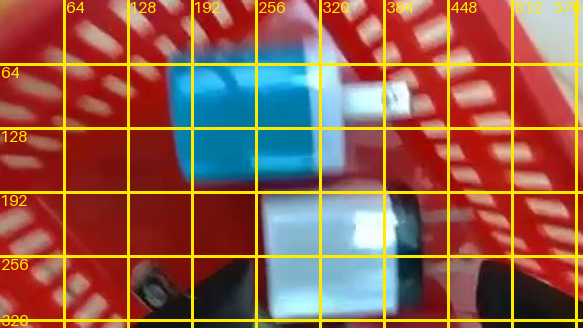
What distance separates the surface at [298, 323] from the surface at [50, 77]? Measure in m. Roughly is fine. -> ~0.09 metres
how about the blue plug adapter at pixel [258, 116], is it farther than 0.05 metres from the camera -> yes
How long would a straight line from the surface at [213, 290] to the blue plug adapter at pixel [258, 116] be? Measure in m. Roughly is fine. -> ~0.04 metres
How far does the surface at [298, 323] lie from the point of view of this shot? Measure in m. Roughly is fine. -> ~0.14 metres
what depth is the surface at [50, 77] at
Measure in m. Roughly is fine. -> ~0.09 metres
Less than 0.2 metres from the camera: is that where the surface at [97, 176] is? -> yes
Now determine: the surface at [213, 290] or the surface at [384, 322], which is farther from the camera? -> the surface at [384, 322]
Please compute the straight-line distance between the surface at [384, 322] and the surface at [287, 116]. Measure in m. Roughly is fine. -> ~0.06 metres
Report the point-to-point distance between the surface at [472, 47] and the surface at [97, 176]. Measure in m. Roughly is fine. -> ~0.10 metres
